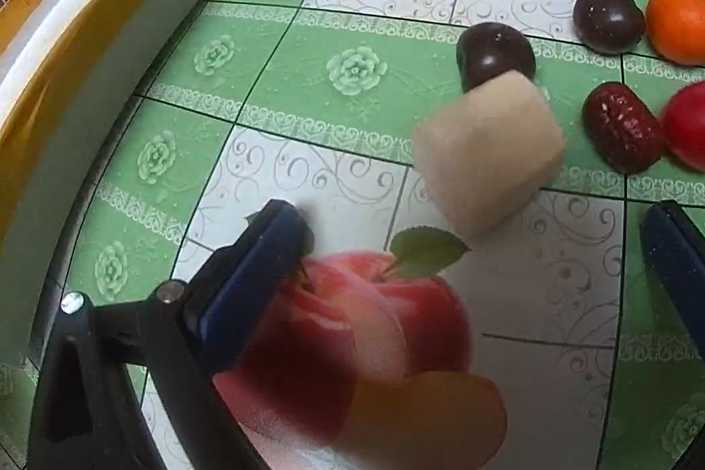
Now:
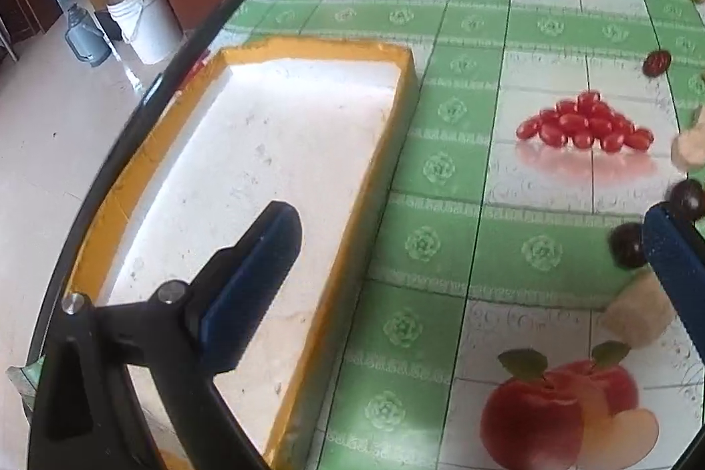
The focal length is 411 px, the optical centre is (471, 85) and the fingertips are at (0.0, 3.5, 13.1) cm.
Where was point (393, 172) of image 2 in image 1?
out of view
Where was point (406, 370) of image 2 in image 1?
[141, 216]
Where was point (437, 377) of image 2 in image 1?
[169, 232]
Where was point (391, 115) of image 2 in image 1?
out of view
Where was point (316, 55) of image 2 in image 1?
out of view
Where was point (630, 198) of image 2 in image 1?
[514, 10]
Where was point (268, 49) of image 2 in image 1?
out of view
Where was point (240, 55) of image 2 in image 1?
out of view
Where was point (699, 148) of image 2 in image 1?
out of view
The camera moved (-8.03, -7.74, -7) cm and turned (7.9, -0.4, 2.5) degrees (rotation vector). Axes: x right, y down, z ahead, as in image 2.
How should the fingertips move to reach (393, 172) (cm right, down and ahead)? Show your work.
Same point in image 1: out of view, so can't triangulate
Depth by eye ≈ 24.8 cm
Right of the camera ≈ -4.8 cm
Down from the camera ≈ 5.4 cm
From the fingertips = (right, down, depth) − fingertips = (-4.8, 5.4, 24.8) − (0.0, 3.5, 13.1) = (-4.8, 1.9, 11.7) cm
Between the fingers? no
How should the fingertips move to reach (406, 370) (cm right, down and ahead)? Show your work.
Same point in image 1: (141, 216)
Lens distortion: too large to triangulate
Depth by eye ≈ 16.8 cm
Right of the camera ≈ -3.2 cm
Down from the camera ≈ 14.3 cm
From the fingertips = (right, down, depth) − fingertips = (-3.2, 14.3, 16.8) − (0.0, 3.5, 13.1) = (-3.2, 10.8, 3.7) cm
Between the fingers? no
